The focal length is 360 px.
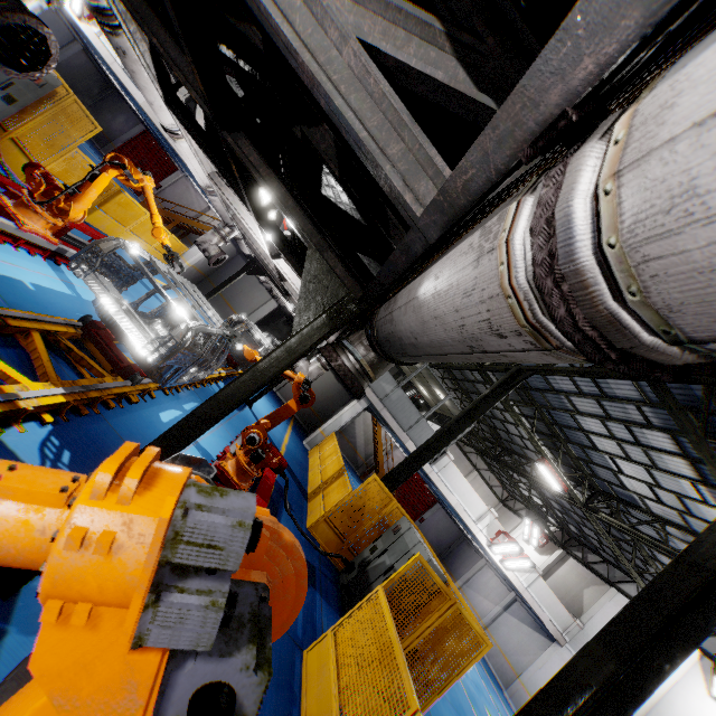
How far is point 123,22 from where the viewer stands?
3832mm

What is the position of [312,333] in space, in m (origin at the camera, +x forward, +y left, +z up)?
(2.94, 0.37, 0.20)

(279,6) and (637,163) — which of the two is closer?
(637,163)

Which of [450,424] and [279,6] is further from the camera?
[450,424]

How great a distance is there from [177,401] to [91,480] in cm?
789

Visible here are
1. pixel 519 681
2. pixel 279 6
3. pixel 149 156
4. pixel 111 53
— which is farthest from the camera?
pixel 149 156

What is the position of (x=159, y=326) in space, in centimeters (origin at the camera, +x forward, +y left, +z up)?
(834, 462, 74)

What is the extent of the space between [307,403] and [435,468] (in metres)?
13.1

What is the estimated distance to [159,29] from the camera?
10.2 ft

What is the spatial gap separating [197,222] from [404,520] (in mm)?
27069

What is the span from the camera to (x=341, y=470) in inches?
453

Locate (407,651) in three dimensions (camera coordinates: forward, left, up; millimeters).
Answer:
(5559, -773, -4560)

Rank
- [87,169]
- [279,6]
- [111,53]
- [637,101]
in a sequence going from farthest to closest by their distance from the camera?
[111,53] → [87,169] → [279,6] → [637,101]

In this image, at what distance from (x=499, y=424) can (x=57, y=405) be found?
21119 millimetres

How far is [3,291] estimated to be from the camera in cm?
503

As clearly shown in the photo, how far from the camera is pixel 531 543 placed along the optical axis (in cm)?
2508

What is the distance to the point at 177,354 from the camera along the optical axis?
4906 mm

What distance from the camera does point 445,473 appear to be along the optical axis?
18000mm

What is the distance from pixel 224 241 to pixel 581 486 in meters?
18.1

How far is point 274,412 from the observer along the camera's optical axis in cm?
673

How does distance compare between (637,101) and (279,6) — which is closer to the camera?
(637,101)

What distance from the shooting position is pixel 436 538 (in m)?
30.4

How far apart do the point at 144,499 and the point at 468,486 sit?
64.1ft
